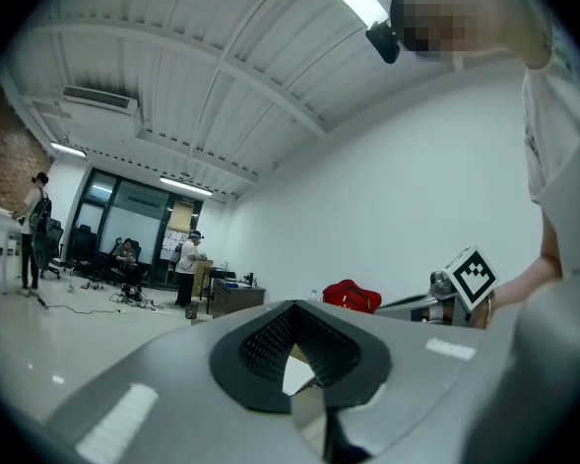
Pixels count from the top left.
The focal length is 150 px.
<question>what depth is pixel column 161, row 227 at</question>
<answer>3.13 m or so.</answer>
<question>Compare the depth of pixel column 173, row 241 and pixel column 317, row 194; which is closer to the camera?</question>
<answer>That's pixel column 317, row 194.</answer>
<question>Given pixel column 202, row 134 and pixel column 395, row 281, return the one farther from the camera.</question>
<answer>My answer is pixel column 202, row 134.</answer>
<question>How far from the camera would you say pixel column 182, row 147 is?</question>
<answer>It's 2.11 m away.</answer>
